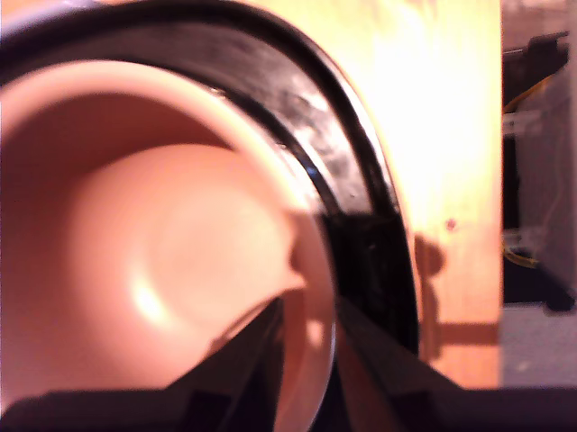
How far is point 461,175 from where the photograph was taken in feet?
0.95

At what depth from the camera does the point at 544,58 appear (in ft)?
2.62

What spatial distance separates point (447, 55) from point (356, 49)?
0.206 feet

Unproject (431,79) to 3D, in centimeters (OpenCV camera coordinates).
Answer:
(9.8, -9.5, 28.8)

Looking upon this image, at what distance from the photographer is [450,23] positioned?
283mm

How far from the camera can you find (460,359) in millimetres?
303

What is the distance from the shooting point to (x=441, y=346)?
0.997ft

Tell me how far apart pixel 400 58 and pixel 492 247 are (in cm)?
15.0

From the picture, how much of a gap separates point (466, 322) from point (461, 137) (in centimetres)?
13.4

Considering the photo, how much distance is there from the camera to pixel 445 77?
11.27 inches

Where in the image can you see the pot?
[162,244]

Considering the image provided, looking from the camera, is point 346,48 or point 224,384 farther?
point 346,48

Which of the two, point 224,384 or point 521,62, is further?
point 521,62

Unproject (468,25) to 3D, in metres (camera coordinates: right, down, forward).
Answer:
(0.121, -0.130, 0.281)

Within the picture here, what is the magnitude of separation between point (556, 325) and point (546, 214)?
0.38m

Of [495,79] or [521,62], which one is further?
[521,62]

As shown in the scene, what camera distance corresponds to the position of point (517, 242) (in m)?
0.81

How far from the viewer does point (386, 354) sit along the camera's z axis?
3.60 inches
